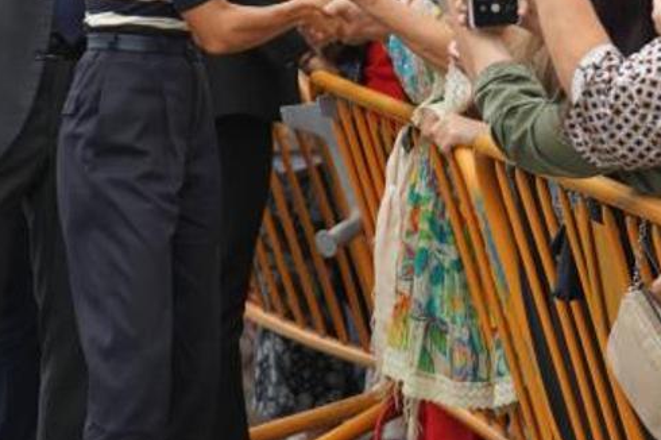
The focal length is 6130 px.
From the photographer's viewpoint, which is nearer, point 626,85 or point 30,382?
point 626,85

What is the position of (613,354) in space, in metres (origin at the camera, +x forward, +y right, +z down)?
(11.01, 0.51, 0.24)

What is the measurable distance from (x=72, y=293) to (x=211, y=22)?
45.3 inches

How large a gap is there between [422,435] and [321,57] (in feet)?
3.65

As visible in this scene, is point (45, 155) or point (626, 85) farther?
point (45, 155)

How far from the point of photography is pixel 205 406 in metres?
14.2

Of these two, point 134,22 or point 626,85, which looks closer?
point 626,85

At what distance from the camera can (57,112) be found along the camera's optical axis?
15.1 m

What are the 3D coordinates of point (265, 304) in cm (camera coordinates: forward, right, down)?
(1720, -18, 24)

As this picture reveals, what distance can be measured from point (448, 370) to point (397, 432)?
59.3 inches

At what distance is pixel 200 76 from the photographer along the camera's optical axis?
14.1 metres

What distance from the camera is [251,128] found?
15.9 metres

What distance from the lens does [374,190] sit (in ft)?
49.8

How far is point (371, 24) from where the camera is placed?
14.0 metres

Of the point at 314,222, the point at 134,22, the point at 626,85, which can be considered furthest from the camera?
the point at 314,222

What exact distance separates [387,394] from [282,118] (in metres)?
0.88

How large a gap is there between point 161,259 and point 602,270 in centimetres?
246

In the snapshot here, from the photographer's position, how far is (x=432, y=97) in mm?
13831

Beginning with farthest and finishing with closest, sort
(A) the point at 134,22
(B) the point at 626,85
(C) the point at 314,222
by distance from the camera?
(C) the point at 314,222 → (A) the point at 134,22 → (B) the point at 626,85

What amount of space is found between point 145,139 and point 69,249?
13.3 inches

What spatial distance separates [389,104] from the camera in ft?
46.7

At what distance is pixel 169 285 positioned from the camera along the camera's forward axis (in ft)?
45.3

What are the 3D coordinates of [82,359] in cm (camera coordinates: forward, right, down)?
(1520, -61, 35)
